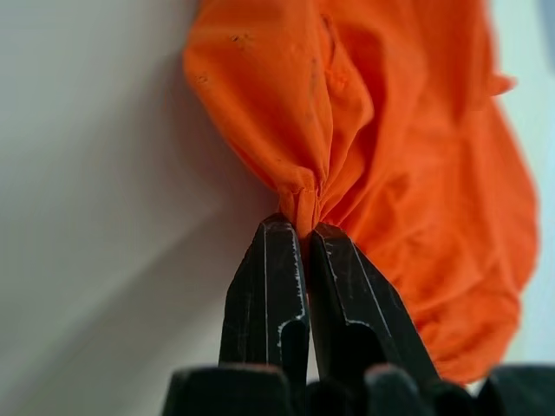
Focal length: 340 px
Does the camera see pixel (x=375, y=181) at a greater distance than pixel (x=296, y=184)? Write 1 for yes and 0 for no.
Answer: 1
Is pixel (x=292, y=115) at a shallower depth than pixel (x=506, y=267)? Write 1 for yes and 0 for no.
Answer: 1
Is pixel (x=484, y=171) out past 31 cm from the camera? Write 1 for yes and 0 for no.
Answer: 0
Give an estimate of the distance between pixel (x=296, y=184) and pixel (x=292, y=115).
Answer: roughly 1.9 cm
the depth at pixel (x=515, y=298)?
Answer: roughly 20.7 cm
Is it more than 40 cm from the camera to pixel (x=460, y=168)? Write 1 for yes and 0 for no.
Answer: 0
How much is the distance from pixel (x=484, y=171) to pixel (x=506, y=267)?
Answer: roughly 6.1 cm
